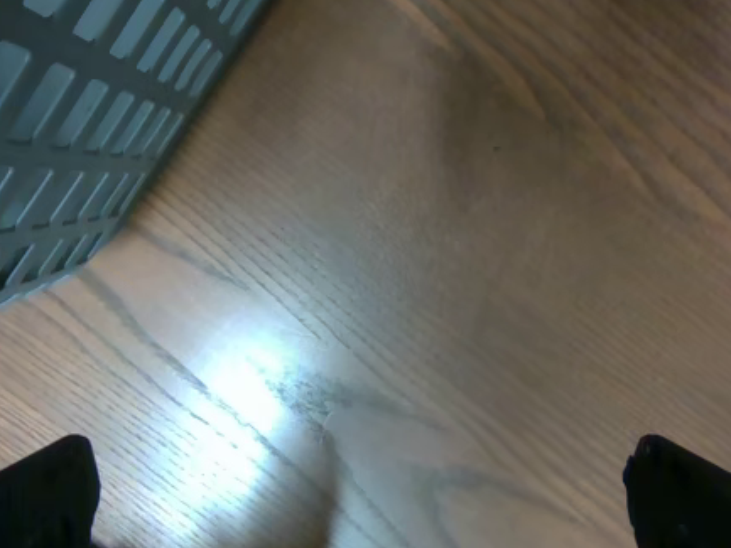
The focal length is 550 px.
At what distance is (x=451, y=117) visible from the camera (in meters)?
0.315

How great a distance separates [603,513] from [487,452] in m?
0.081

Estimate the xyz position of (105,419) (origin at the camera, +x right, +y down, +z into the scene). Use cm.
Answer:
(-16.6, 9.2, 34.4)

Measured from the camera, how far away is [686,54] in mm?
306

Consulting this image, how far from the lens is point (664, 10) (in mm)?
304

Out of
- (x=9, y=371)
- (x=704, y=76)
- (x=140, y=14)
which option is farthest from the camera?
(x=9, y=371)

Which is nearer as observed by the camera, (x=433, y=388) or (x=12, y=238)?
(x=12, y=238)

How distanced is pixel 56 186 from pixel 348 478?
23.7 centimetres

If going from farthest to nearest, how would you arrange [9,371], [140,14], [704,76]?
1. [9,371]
2. [704,76]
3. [140,14]

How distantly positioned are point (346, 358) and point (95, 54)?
21.6cm

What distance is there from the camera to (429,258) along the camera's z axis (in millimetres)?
324

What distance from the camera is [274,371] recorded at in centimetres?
33.6

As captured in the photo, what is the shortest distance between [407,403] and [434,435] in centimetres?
2.6

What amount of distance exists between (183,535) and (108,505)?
52 millimetres

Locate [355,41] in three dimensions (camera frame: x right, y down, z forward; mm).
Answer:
(-6, -133, 313)

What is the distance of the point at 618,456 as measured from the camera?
331 millimetres

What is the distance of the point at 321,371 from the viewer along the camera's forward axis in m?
0.334

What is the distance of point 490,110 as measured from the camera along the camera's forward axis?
0.314 metres

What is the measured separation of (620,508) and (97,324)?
0.342 m

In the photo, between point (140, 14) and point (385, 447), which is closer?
point (140, 14)

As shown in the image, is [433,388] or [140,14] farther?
[433,388]

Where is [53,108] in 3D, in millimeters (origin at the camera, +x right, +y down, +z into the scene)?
(-96, -51, 166)

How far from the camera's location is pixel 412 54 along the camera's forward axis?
12.30 inches
